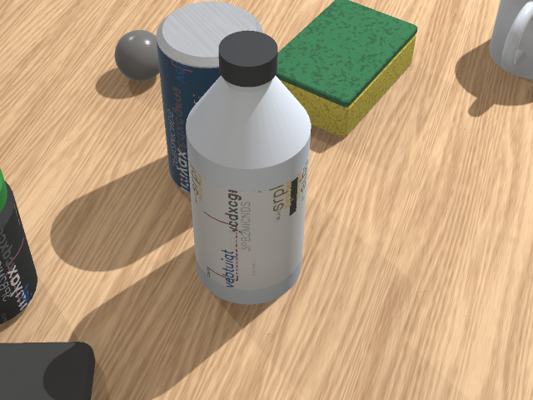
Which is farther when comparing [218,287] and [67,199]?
[67,199]

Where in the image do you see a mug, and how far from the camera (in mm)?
(500, 34), 687 mm

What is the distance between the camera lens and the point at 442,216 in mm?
587

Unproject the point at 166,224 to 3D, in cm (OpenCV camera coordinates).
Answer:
(-6.7, 1.7, 57.8)

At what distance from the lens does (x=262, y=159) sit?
44.6cm

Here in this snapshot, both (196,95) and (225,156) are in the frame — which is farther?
(196,95)

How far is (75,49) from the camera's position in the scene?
70.9 cm

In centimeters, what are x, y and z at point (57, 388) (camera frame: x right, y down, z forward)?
(-11.7, 10.5, 47.8)

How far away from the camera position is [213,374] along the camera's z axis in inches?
19.65

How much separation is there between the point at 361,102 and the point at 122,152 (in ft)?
0.591

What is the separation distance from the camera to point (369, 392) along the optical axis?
49.2cm

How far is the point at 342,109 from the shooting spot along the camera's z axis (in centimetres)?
61.8

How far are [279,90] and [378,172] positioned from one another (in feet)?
0.611

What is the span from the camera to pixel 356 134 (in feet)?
2.106

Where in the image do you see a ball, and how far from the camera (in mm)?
[137,55], 652 mm

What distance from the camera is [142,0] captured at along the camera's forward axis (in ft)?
2.488

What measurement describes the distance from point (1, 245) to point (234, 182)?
0.137 metres

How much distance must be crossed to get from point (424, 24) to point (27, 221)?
0.376 meters

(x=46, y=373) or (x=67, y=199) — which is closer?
(x=46, y=373)
